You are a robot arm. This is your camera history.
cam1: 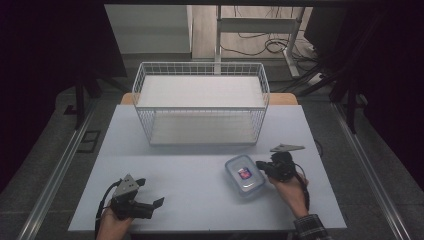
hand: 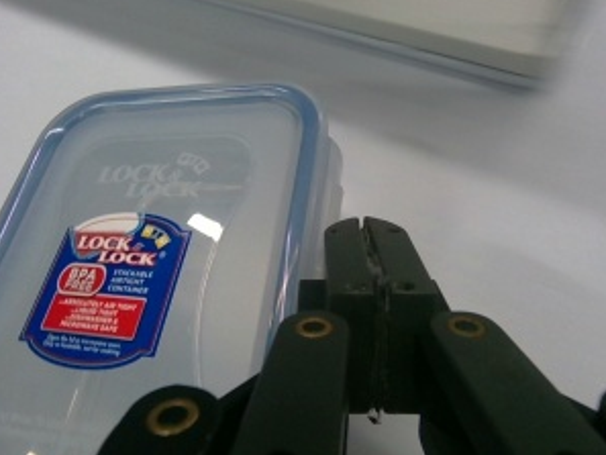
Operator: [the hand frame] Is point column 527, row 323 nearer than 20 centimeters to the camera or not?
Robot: yes
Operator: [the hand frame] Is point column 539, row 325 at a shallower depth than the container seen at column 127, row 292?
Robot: yes
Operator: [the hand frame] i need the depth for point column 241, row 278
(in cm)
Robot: 13.8
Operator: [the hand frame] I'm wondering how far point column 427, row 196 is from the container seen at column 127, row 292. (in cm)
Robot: 10.8
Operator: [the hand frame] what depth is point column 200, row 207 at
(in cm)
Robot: 16.3
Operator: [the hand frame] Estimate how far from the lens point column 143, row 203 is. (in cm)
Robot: 17.1
